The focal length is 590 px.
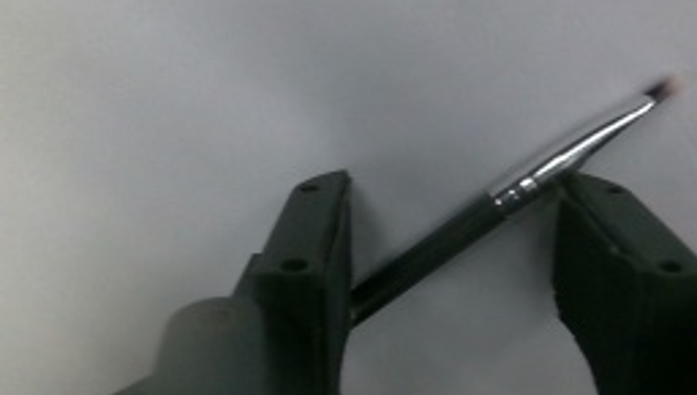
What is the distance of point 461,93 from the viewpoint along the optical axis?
10.0 centimetres

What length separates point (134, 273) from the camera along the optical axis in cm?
11.7

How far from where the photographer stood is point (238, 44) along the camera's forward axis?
0.102 m

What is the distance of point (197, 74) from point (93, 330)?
5.6cm

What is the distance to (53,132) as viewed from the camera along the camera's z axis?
0.111 metres

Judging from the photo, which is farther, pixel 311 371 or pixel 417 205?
pixel 417 205

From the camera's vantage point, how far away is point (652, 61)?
0.095 meters

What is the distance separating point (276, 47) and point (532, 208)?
5.3cm

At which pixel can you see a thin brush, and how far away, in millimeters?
[507, 192], 103 millimeters

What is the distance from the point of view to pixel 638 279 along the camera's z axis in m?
0.063

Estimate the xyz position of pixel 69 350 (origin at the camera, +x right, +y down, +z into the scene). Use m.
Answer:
(-0.055, 0.030, 0.124)

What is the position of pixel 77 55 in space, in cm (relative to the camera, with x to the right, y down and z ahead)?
(-4.7, -2.5, 10.6)

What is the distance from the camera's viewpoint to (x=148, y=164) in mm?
110

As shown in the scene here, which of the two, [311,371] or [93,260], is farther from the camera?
[93,260]

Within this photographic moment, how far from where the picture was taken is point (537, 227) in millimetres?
105

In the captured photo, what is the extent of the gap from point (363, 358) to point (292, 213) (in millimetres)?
47

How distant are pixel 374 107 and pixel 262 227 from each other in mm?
31

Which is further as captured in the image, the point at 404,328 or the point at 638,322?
the point at 404,328
